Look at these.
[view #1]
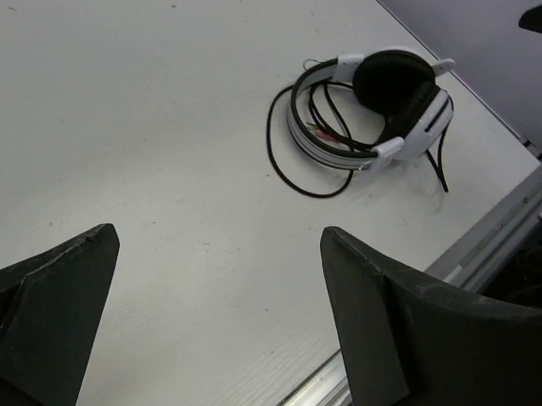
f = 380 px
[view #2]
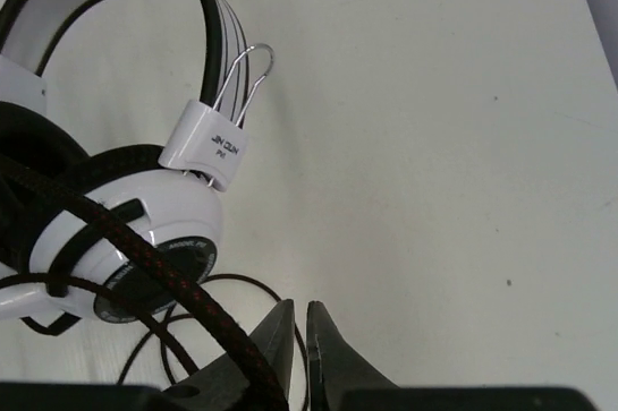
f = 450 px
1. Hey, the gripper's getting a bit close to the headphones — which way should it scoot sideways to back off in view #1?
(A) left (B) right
(A) left
